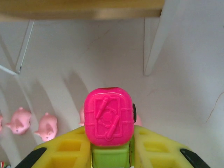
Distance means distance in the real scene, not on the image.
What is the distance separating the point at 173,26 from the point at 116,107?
0.298 meters

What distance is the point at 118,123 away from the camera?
67 mm

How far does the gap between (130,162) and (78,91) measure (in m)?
0.216

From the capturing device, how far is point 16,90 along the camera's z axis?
0.292m

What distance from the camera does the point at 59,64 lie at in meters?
0.299

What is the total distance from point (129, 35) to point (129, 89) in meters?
0.121

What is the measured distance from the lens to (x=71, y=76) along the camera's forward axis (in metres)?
0.287

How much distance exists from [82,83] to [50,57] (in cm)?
10.2

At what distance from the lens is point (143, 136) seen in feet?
0.246

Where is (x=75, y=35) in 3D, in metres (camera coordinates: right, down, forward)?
(-0.083, -0.113, 0.318)

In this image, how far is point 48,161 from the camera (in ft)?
0.184

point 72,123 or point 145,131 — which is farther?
point 72,123

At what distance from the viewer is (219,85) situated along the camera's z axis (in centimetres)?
24.9

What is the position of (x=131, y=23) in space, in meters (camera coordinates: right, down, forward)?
(0.047, -0.138, 0.311)

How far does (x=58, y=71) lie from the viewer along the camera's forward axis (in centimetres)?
29.5

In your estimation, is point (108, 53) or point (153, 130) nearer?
point (153, 130)

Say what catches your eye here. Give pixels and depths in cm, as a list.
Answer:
- pink-topped block (109, 120): 6.7 cm

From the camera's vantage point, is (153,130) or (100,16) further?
(153,130)
